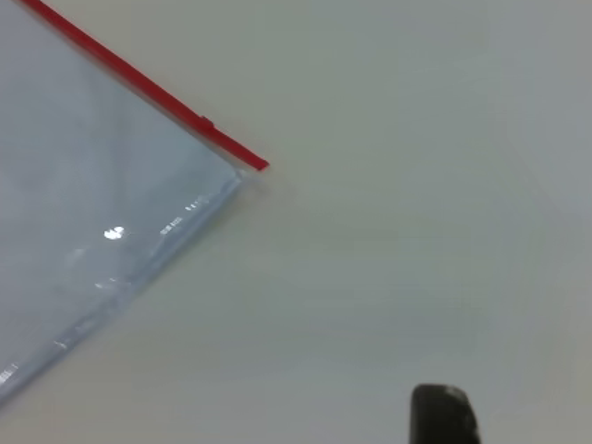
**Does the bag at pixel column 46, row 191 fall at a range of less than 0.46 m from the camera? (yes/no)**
No

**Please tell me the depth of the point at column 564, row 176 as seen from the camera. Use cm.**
About 58.4 cm.

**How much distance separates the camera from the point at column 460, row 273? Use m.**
Roughly 0.544 m from the viewpoint.

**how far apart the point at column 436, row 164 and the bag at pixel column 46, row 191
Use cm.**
roughly 26.8 cm

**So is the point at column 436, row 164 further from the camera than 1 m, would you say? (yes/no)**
No

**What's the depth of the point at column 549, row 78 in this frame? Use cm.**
I'd say 63.1 cm.

